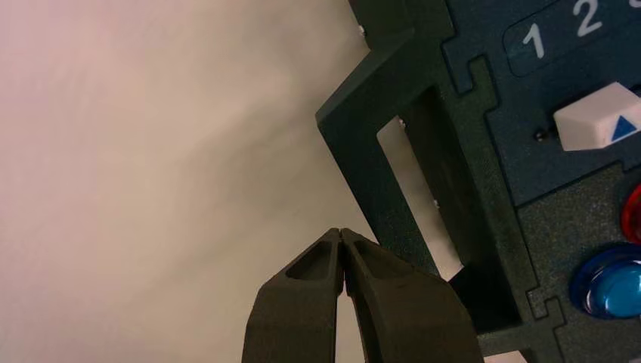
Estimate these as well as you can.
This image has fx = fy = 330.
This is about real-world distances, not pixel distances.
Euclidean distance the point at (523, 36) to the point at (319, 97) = 9.9 centimetres
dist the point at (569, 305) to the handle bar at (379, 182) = 9.8 centimetres
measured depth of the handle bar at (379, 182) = 11.5 centimetres
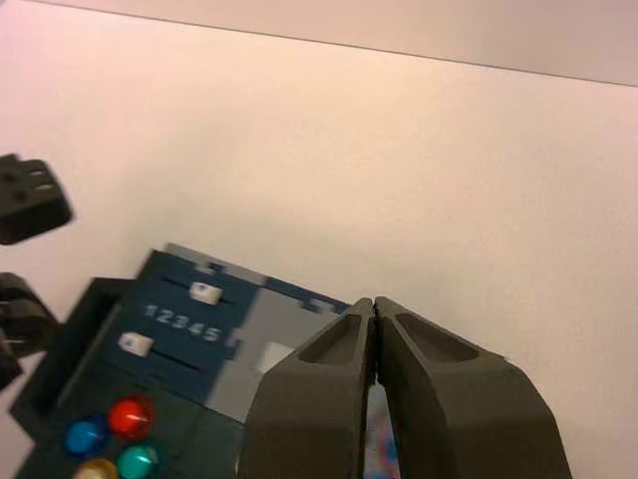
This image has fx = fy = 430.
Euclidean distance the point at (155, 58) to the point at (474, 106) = 45.2 centimetres
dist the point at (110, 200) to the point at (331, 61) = 33.2 centimetres
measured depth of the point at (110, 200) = 52.0 centimetres
